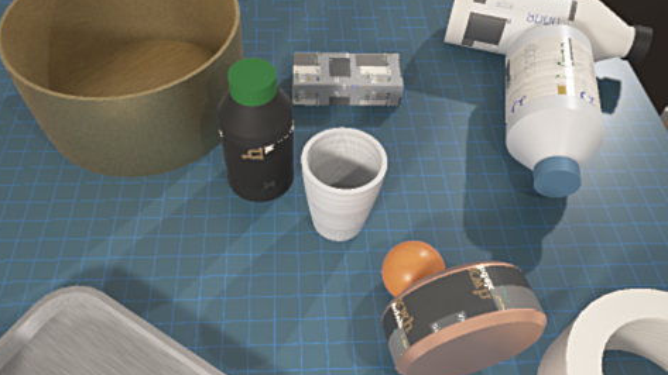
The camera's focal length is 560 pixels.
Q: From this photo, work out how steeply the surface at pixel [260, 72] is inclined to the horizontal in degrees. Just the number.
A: 0
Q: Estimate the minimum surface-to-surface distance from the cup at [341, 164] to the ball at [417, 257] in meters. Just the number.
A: 0.028
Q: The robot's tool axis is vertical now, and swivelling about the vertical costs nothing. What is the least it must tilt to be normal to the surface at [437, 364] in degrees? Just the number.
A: 90
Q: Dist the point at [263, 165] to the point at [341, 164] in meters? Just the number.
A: 0.054
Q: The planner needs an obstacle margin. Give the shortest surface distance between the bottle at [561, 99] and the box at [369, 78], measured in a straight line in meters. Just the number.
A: 0.081
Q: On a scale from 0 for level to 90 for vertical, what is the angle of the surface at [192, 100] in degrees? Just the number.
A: 89
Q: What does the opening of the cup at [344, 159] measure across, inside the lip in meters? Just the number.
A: 0.047
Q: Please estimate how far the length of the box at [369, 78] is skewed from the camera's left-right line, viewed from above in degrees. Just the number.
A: 2
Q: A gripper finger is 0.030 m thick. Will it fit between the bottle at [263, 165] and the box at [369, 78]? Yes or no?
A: yes
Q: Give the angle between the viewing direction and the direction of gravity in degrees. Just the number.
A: 37
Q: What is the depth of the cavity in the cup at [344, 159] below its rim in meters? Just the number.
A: 0.063
